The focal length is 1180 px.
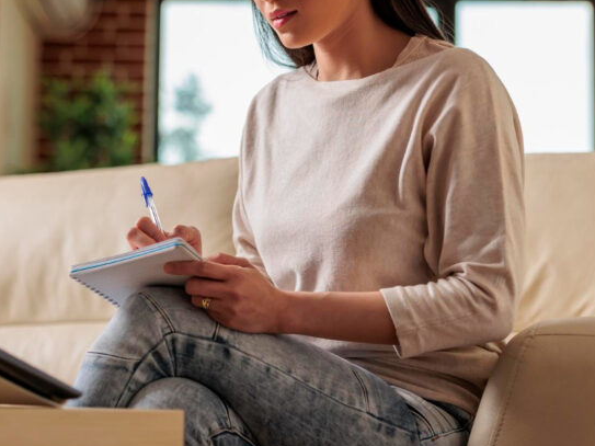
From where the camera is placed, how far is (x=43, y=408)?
0.86 meters

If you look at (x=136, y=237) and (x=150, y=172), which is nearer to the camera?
(x=136, y=237)

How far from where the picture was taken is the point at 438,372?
1.47 metres

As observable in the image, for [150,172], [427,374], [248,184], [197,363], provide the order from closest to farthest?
[197,363], [427,374], [248,184], [150,172]

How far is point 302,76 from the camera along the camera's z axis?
1.71m

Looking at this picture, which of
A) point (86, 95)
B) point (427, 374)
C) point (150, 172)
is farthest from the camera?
point (86, 95)

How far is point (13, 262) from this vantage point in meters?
2.40

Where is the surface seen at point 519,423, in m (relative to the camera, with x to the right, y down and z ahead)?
(0.24, 0.22, 1.32)

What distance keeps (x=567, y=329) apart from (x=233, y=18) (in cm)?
509

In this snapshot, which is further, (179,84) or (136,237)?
(179,84)

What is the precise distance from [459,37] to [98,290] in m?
5.17

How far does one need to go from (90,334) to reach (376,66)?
35.7 inches

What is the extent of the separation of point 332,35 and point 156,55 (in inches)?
185

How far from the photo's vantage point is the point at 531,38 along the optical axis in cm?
619

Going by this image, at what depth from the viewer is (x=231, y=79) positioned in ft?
20.5

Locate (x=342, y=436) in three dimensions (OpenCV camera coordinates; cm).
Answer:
(5, 23, 128)

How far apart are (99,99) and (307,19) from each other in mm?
4423

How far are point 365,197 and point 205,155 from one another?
4.78 meters

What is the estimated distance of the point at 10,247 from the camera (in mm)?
2414

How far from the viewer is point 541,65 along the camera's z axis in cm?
616

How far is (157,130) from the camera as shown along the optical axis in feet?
20.1

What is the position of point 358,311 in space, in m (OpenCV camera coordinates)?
(0.07, 0.10, 1.35)

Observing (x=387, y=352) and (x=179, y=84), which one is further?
(x=179, y=84)
